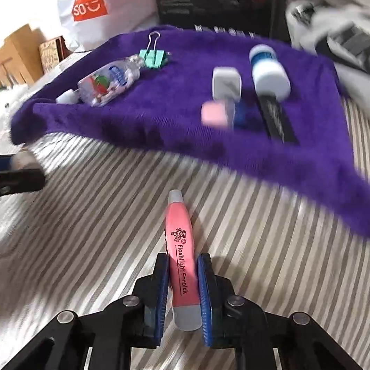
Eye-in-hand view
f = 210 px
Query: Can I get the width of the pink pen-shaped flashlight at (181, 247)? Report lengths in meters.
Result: It's about 0.014 m across.
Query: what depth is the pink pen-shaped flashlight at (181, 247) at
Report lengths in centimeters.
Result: 12.1 cm or so.
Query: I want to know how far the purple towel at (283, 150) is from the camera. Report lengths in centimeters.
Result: The camera is 11.3 cm from the purple towel at (283, 150).
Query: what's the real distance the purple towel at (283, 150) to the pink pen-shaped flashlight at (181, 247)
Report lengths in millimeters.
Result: Somewhere around 83 mm.
